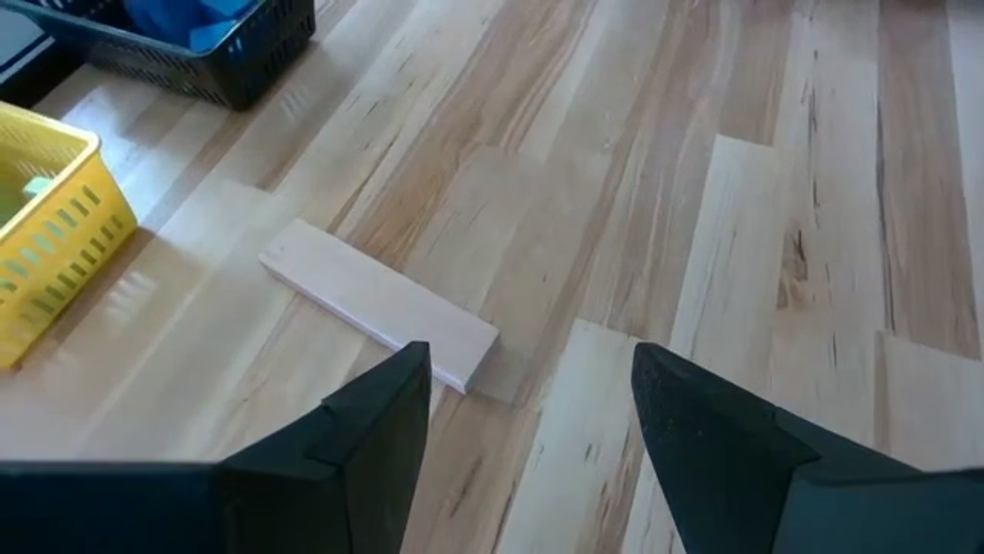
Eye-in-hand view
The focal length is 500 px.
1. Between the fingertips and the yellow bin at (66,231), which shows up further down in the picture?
In the picture, the fingertips appear further down.
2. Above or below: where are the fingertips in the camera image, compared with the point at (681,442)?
In the camera image, the fingertips are above the point at (681,442).
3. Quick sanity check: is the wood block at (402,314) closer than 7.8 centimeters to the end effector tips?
no
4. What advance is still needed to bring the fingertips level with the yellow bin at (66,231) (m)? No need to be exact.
Looks like 0.12 meters.
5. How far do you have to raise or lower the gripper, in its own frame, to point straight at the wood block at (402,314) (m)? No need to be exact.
Move 0.04 meters down.
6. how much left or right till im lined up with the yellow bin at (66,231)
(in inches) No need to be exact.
About 8 inches to the left.
